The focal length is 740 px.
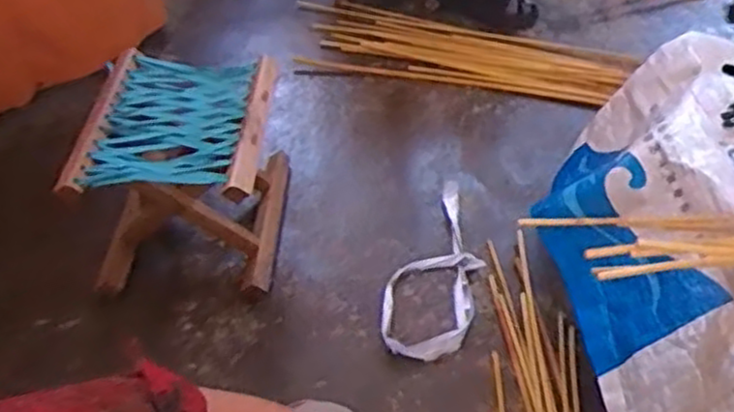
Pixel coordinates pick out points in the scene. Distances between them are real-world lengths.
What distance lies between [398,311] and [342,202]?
0.805 feet

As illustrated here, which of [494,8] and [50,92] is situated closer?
[50,92]

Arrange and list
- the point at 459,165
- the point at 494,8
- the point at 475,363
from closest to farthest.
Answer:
the point at 475,363 → the point at 459,165 → the point at 494,8

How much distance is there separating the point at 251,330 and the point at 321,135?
423mm

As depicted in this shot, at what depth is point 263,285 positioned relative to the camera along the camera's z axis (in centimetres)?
107.3

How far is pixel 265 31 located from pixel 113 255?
694mm

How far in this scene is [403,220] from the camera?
1.188 metres

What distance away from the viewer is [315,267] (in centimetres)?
109.7

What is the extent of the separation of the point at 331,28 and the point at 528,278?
734mm

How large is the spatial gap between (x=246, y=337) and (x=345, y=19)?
792 mm

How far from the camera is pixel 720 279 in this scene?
783mm

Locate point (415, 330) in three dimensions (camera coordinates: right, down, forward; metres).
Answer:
(0.068, 0.174, 1.029)

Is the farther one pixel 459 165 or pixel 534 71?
pixel 534 71

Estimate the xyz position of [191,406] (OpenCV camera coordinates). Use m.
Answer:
(-0.094, 0.108, 0.395)

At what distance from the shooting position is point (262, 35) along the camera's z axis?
1.614 meters

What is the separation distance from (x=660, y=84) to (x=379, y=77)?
0.551m

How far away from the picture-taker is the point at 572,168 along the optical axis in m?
1.149

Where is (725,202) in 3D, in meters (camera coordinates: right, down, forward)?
(0.399, -0.004, 0.821)

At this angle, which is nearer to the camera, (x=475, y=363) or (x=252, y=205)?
(x=475, y=363)

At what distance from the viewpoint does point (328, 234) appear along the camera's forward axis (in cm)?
118.1

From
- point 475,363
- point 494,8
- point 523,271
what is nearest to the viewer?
point 475,363

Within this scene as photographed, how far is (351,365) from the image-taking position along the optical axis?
1.006 metres

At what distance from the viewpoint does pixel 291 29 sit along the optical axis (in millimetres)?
1607
